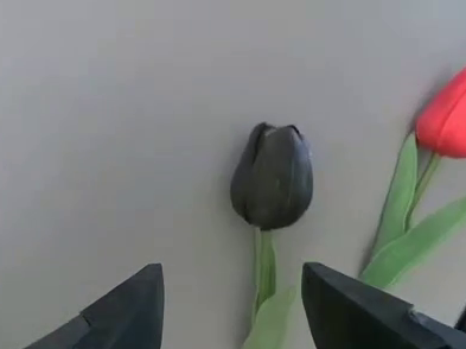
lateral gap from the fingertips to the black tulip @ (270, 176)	right: 2 cm
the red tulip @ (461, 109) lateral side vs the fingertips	right
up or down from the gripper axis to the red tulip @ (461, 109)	up
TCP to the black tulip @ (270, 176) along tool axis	5 cm
